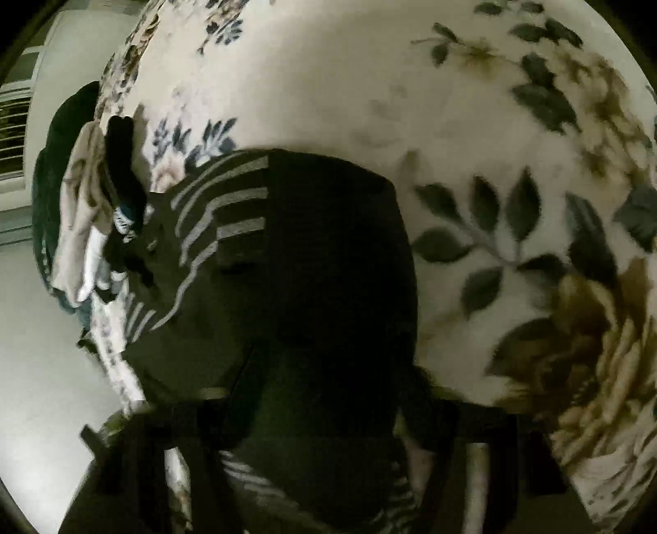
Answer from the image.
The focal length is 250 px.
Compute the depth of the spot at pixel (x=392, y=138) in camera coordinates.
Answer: 11.3 cm
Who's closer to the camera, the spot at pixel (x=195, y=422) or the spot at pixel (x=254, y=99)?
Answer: the spot at pixel (x=195, y=422)
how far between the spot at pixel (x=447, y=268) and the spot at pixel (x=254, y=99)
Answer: 16.6 cm
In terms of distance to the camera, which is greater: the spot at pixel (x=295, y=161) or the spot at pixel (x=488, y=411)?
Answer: the spot at pixel (x=295, y=161)
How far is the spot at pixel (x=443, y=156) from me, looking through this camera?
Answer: 10.5 cm
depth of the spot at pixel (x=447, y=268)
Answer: 11.8 cm
